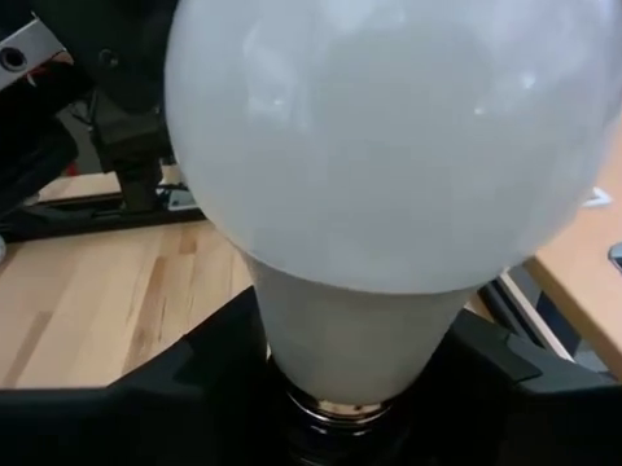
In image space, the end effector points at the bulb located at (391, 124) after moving up.
